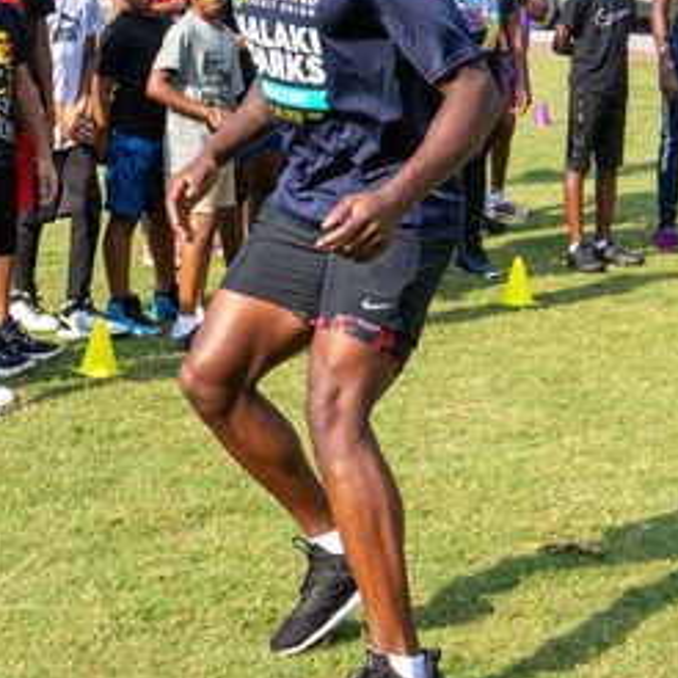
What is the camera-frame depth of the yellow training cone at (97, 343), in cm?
806.2
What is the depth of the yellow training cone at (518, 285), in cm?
949.2
